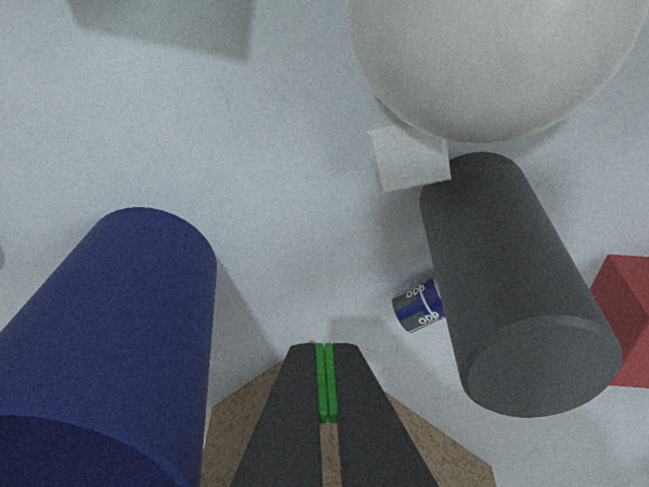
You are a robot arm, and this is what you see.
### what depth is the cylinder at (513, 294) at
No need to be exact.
Roughly 11 cm.

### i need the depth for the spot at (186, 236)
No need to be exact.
Approximately 17 cm.

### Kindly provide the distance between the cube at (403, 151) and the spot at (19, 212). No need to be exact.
About 13 cm, straight-line.

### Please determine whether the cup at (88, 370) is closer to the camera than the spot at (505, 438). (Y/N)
Y

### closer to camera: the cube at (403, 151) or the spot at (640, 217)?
The cube at (403, 151), by the look of it.

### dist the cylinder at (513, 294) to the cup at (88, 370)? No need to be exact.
Approximately 9 cm.

